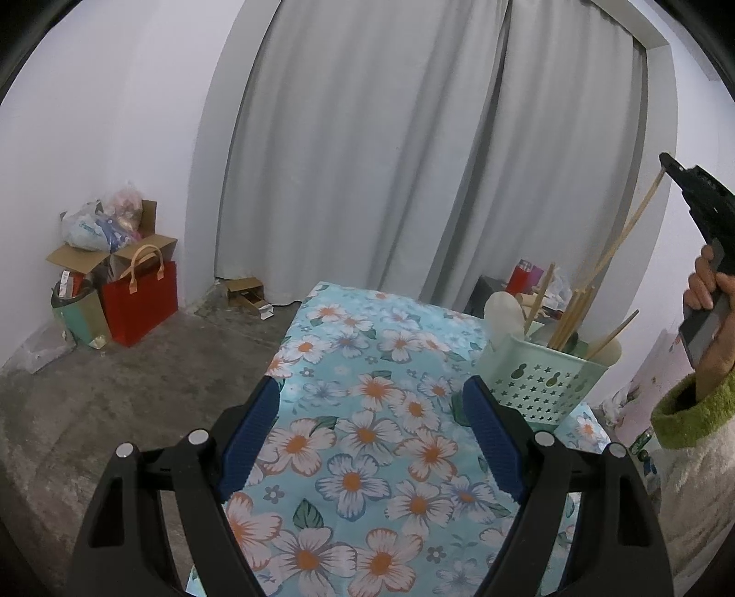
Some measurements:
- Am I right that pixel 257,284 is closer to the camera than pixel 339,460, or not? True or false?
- False.
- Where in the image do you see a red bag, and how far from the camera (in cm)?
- 140,303, 85 cm
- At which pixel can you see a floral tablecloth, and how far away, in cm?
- 368,436, 27 cm
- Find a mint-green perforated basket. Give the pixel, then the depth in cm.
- 538,381, 30 cm
